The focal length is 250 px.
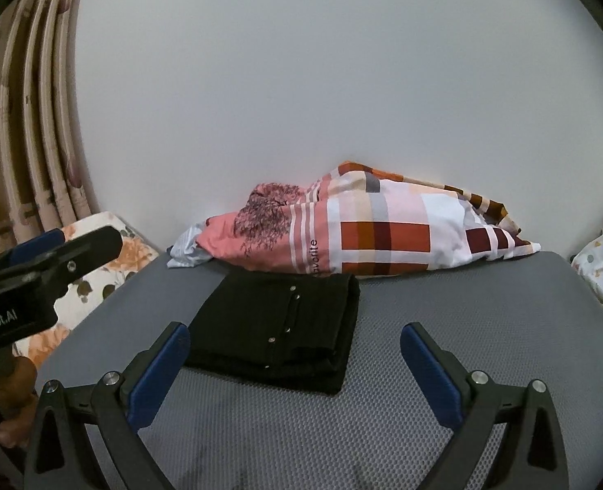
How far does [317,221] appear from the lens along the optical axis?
1.503ft

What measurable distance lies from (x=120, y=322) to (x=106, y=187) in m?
0.638

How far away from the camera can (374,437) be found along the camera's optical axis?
20.1 centimetres

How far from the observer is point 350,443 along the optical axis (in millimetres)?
200

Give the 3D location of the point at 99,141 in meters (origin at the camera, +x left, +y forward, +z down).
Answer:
(0.767, 0.671, -0.404)

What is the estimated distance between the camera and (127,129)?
632mm

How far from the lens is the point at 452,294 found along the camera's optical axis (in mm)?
376

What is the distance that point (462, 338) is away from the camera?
0.292 metres

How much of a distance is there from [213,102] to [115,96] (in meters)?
0.442

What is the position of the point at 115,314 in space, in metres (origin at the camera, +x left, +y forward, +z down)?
(0.425, 0.446, 0.158)

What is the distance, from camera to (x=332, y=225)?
0.448m

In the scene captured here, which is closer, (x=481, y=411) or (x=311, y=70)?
(x=481, y=411)

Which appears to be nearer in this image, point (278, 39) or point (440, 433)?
point (440, 433)

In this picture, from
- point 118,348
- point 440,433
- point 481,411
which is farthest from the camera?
point 118,348

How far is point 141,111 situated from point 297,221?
63.4 cm

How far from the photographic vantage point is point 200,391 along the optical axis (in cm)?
28.0

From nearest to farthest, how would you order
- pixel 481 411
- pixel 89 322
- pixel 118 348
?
1. pixel 481 411
2. pixel 118 348
3. pixel 89 322

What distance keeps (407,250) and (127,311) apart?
1.962 feet

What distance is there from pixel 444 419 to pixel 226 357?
31.1 centimetres

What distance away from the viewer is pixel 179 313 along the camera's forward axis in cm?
44.3

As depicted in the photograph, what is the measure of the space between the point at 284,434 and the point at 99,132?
3.545ft

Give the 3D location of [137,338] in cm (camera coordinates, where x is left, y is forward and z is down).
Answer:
(31.1, 38.0, 17.7)
